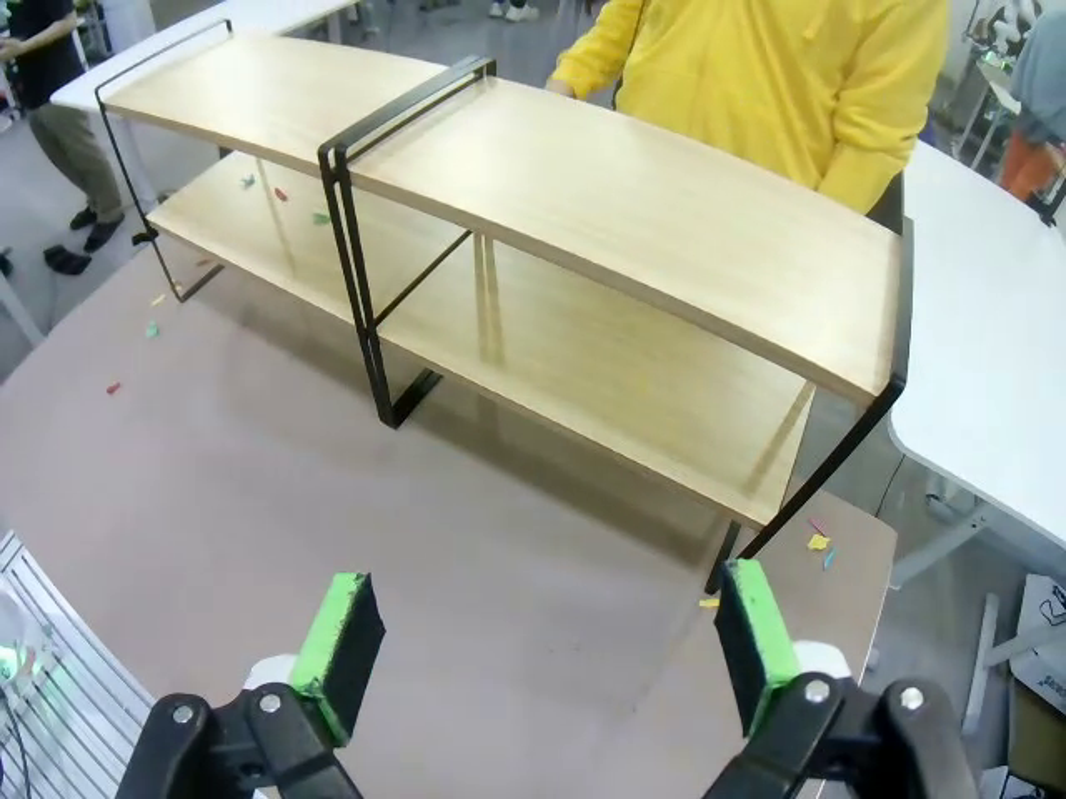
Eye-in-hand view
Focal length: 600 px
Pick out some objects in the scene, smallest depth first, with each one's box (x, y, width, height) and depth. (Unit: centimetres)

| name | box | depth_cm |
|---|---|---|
| green plastic piece | [726, 559, 74, 170] | 9.9 |
| wooden shelf with black frame | [100, 37, 813, 526] | 34.4 |
| metal grate | [0, 531, 153, 268] | 55.2 |
| white table | [0, 251, 896, 548] | 61.9 |
| white table | [889, 143, 177, 584] | 80.4 |

